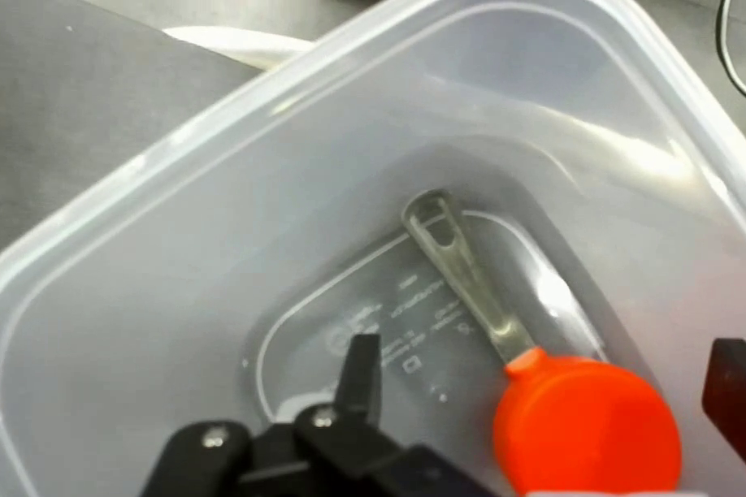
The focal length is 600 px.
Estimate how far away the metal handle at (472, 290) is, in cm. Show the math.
Real size: about 6.6 cm
Edges: (418, 195), (512, 360)
Apparent size = sqrt((512 - 418)^2 + (360 - 195)^2) = 190 px
Depth = focal length * real size / apparent size = 600 * 6.6 / 190 = 20.8 cm
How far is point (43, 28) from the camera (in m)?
0.223
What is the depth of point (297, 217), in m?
0.209
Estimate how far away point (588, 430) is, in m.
0.182
